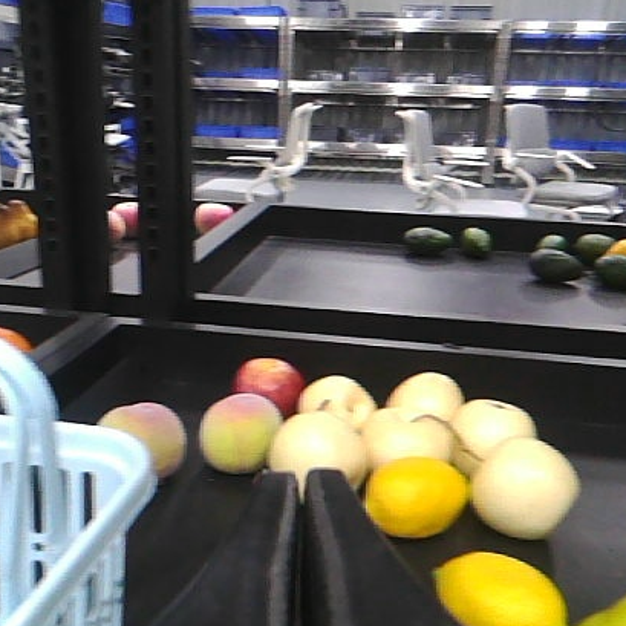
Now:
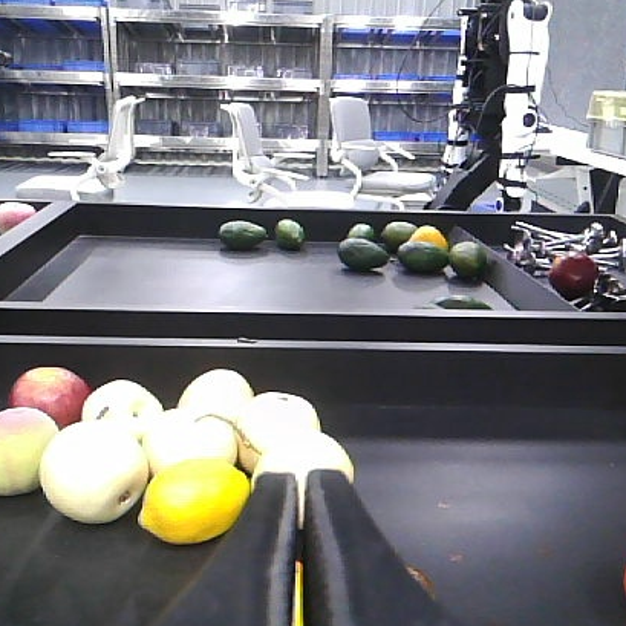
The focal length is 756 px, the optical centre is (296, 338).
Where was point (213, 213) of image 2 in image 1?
[398, 218]
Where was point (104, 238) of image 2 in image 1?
[293, 239]
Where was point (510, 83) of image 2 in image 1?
out of view
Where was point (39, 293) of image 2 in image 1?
[239, 288]
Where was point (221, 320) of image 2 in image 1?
[422, 325]
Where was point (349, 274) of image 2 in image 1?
[541, 286]
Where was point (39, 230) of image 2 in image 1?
[240, 229]
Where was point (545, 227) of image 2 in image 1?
out of view
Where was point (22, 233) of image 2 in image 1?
[225, 231]
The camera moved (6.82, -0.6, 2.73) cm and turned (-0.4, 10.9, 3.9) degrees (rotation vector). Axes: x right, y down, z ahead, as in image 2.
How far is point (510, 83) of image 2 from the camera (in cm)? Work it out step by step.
In image 1: out of view, so can't triangulate
Depth by eye ≈ 228.4 cm
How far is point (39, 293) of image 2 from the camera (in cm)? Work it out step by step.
In image 1: (239, 288)
Lens distortion: small
Corrected for the turn = (239, 288) rotated by (0.4, -10.9, -3.9) degrees = (87, 290)
Disparity in x = 87 − 39 = 48 px
Pixels from centre = 87 − 296 = -209 px
Depth = (focal length × move right − pixels from centre × move ahead) ÷ disparity = (756 × 6.82 − (-209) × 2.73) ÷ 48 = (5155.92 − (-570.57)) ÷ 48 = 5726.49 ÷ 48 = 119.3 cm
